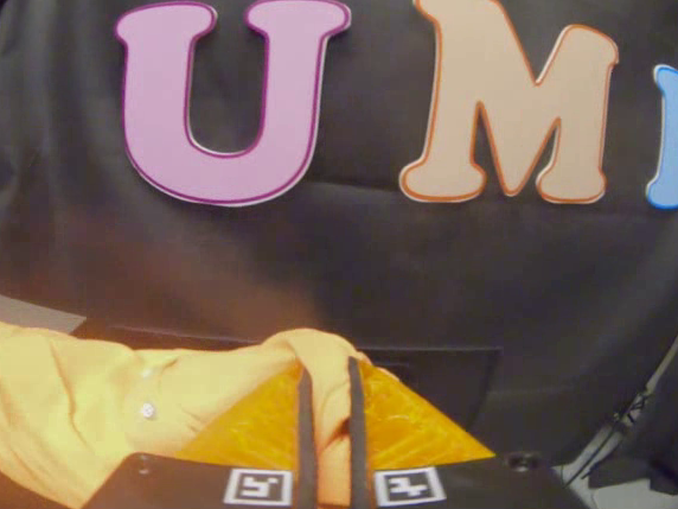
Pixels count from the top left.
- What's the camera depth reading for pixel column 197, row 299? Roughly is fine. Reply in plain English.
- From the viewpoint of this photo, pixel column 197, row 299 is 52 cm away.
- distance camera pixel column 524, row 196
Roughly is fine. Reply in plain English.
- In camera coordinates, pixel column 524, row 196 has a depth of 46 cm.
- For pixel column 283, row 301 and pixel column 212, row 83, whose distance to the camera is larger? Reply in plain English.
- For pixel column 283, row 301 versus pixel column 212, row 83, the deeper object is pixel column 283, row 301.
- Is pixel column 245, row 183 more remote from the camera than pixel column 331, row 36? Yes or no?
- Yes.
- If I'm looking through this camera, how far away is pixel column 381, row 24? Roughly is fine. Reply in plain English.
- The camera is separated from pixel column 381, row 24 by 36 cm.
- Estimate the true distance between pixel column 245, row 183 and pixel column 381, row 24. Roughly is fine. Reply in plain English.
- The straight-line distance between pixel column 245, row 183 and pixel column 381, row 24 is 27 cm.
